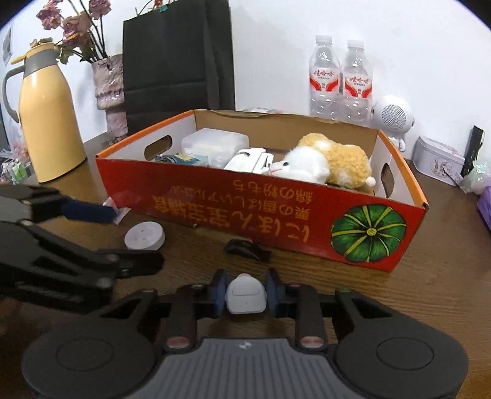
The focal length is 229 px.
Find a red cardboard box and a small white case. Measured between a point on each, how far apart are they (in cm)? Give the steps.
Red cardboard box: pixel (233, 203), depth ≈ 18.1 cm
Small white case: pixel (245, 295), depth ≈ 12.2 cm
Offset across the image ≈ 5.6 cm
Depth offset = 18.1 - 12.2 = 5.9 cm
Straight-line distance = sqrt(offset across the image^2 + depth offset^2) = sqrt(5.6^2 + 5.9^2) = 8.1 cm
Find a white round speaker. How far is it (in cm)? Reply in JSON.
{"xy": [392, 117], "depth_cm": 31.5}
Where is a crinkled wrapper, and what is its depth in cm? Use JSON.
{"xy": [122, 214], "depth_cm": 23.4}
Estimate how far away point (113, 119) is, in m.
0.504
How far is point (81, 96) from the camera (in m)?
0.620
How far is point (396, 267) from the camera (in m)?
0.174
